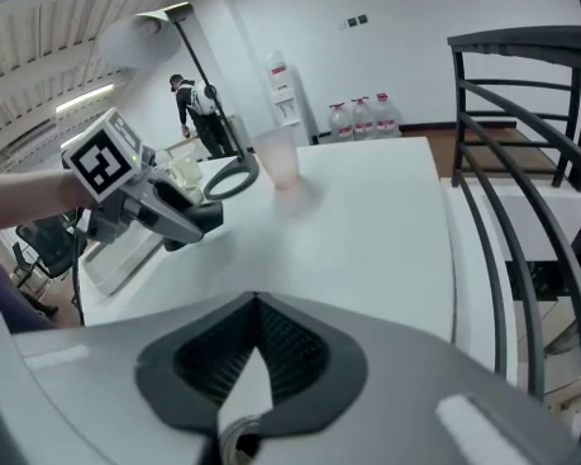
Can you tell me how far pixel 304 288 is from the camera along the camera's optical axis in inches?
7.77

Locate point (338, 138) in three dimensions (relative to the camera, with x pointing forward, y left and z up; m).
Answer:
(2.119, -0.604, 1.104)

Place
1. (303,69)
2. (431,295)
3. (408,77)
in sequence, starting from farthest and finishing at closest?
(303,69)
(408,77)
(431,295)

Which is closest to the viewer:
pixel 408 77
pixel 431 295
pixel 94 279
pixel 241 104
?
pixel 431 295

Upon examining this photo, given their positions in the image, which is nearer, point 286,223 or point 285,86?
point 286,223

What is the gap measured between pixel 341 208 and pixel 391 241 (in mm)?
88

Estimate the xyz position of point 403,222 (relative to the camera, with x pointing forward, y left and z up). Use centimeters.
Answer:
(22.0, -13.6, 0.9)

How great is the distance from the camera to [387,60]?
1545 millimetres

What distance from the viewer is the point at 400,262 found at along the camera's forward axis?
0.185m

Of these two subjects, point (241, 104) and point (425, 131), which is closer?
point (425, 131)

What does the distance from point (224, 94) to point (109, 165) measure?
313.7 cm

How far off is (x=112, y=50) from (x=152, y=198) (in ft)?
0.985

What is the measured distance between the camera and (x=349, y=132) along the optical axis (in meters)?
2.062

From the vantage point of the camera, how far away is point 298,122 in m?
2.130

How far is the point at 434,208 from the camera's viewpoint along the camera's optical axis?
0.216m

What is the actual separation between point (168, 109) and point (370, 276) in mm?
4465

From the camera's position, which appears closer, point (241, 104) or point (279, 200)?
point (279, 200)

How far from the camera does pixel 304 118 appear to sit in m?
2.232

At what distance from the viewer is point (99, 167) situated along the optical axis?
0.422 ft

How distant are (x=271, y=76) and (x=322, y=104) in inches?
29.13

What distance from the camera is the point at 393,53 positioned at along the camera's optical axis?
4.833ft

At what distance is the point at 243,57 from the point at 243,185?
2.813 metres

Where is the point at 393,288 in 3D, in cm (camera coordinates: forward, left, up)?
(17.0, -9.5, -5.3)
